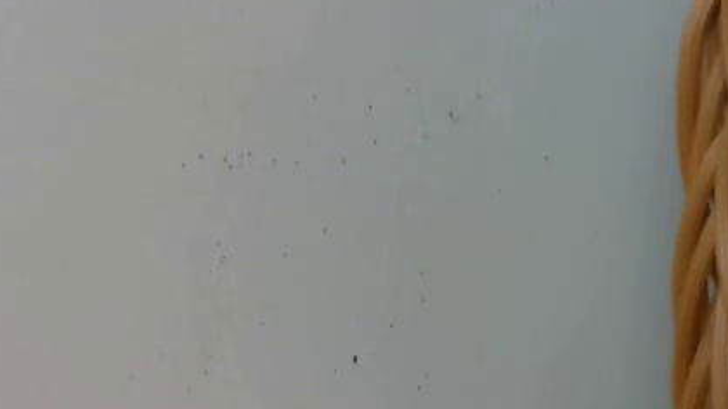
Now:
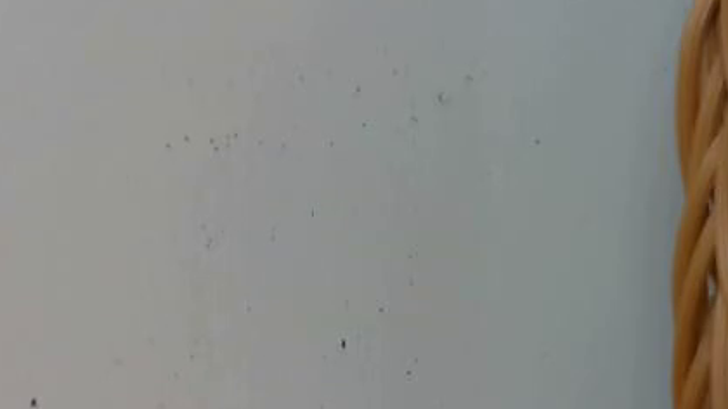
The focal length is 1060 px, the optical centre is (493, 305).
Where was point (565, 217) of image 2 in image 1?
[571, 231]
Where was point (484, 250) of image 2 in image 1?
[491, 264]
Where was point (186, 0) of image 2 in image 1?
[197, 19]
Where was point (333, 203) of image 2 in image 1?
[343, 219]
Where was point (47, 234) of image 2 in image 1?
[61, 251]
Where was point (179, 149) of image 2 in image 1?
[191, 166]
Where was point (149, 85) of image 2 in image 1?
[161, 103]
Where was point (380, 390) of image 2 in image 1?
[390, 404]
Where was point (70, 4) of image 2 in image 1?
[83, 23]
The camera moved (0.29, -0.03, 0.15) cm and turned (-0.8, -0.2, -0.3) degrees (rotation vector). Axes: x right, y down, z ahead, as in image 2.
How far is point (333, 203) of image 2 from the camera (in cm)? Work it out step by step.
In image 1: (343, 219)
Lens distortion: small
With the camera's turn undone = (343, 219) rotated by (0.8, 0.2, 0.3) degrees = (347, 203)
Shift in x = 347 - 333 = 14 px
Pixels from centre = 347 - 493 = -146 px
Depth = (focal length * move right - pixels from centre * move ahead) / shift = (1060 * 0.29 - (-146) * 0.15) / 14 = (307.4 - (-21.9)) / 14 = 329.3 / 14 = 23.5 cm
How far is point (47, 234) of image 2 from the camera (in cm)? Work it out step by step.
In image 1: (61, 251)
Lens distortion: small
With the camera's turn undone = (61, 251) rotated by (0.8, 0.2, 0.3) degrees = (65, 234)
Shift in x = 65 - 47 = 18 px
Pixels from centre = 65 - 493 = -428 px
Depth = (focal length * move right - pixels from centre * move ahead) / shift = (1060 * 0.29 - (-428) * 0.15) / 18 = (307.4 - (-64.2)) / 18 = 371.6 / 18 = 20.6 cm
